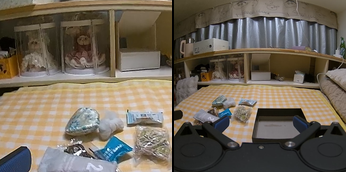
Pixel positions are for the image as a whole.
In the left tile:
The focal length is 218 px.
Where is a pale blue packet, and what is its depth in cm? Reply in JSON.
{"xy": [144, 118], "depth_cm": 55.0}
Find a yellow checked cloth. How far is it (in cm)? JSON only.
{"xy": [51, 110], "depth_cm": 62.0}
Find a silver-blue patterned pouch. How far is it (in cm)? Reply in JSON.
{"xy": [82, 122], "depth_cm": 49.7}
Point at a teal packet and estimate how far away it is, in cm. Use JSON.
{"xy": [114, 149], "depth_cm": 44.7}
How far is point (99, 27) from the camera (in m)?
0.803
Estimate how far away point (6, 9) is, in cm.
68.3
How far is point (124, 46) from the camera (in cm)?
103.1
